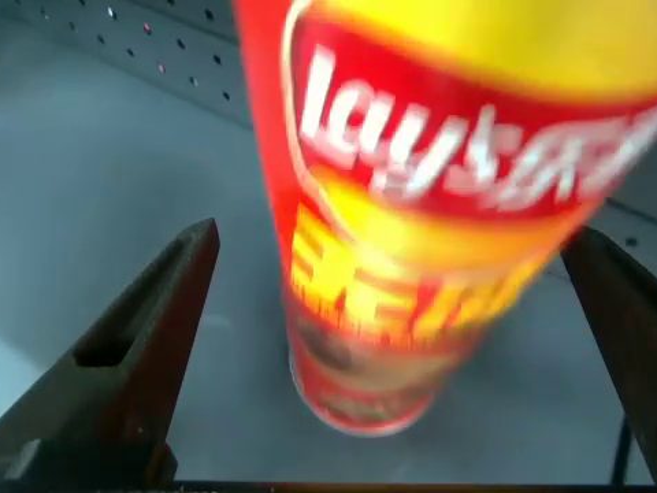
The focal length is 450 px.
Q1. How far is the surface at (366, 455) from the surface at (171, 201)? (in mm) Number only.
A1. 157

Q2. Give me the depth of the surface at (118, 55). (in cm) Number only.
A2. 29.6

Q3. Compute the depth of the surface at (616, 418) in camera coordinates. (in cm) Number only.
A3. 19.5

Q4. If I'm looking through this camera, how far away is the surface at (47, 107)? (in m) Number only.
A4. 0.286

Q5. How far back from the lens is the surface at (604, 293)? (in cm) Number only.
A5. 9.5

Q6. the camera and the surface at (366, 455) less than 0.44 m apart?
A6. yes

